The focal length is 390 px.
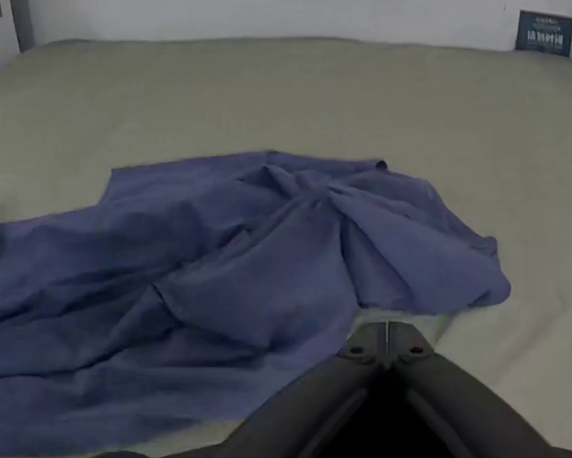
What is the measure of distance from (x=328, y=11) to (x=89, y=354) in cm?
102.6

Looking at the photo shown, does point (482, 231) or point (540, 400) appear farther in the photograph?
point (482, 231)

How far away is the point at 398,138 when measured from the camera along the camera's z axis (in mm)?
517

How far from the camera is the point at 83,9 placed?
1.188m

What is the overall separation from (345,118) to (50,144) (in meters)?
0.496

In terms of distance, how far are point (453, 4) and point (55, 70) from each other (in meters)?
1.143

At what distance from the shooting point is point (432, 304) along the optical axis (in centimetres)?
29.5

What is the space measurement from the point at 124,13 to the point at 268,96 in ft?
2.876

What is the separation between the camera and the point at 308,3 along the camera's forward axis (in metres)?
0.979

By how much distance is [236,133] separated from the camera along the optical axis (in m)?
0.560

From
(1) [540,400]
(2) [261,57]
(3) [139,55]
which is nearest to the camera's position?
(1) [540,400]

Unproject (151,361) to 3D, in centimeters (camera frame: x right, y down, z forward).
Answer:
(-10.8, 10.4, 29.0)

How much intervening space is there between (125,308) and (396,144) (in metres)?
0.387

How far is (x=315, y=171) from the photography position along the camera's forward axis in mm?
431

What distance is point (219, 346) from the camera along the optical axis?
297 millimetres

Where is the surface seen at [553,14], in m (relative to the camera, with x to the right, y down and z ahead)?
(0.731, -0.594, 0.784)

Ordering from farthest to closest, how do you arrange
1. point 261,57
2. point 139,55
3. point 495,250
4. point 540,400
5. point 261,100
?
point 139,55 → point 261,57 → point 261,100 → point 495,250 → point 540,400

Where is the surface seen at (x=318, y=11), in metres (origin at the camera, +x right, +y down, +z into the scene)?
(0.068, -0.611, 0.987)

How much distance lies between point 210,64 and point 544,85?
0.750 meters

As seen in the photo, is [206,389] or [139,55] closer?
[206,389]

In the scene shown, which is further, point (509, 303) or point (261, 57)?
point (261, 57)

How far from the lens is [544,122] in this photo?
20.30 inches

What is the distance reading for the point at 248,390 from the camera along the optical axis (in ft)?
0.884
